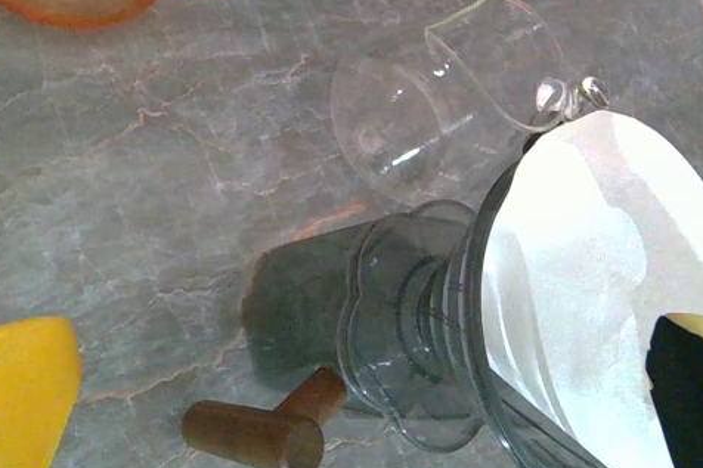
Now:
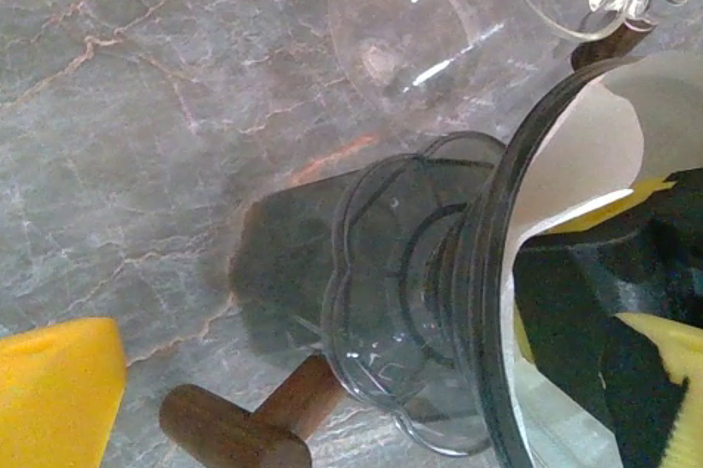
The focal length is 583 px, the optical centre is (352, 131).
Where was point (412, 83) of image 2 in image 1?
[393, 162]
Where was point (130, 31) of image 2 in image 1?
[173, 106]
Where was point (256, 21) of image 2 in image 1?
[272, 104]
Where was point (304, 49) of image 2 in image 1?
[309, 129]
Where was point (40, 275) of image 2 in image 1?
[90, 301]
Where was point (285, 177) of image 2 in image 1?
[290, 233]
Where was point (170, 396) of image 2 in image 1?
[192, 409]
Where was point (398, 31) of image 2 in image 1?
[383, 119]
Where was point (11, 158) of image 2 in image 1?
[74, 202]
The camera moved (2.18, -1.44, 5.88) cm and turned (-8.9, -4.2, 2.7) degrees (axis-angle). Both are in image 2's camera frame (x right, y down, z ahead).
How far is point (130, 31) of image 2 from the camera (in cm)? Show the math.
In image 1: (173, 106)
Lens distortion: small
Corrected for the turn = (173, 106) rotated by (8.9, 4.2, -2.7) degrees = (213, 23)
Disparity in x = 213 − 130 = 83 px
Pixels from centre = 213 − 352 = -139 px
Depth = (focal length × move right − pixels from centre × move ahead) / disparity = (583 × 2.18 − (-139) × 5.88) / 83 = (1270.94 − (-817.32)) / 83 = 2088.26 / 83 = 25.2 cm
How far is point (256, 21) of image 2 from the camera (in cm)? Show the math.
In image 1: (272, 104)
Lens distortion: small
Corrected for the turn = (272, 104) rotated by (8.9, 4.2, -2.7) degrees = (311, 15)
Disparity in x = 311 − 256 = 55 px
Pixels from centre = 311 − 352 = -41 px
Depth = (focal length × move right − pixels from centre × move ahead) / disparity = (583 × 2.18 − (-41) × 5.88) / 55 = (1270.94 − (-241.08)) / 55 = 1512.02 / 55 = 27.5 cm
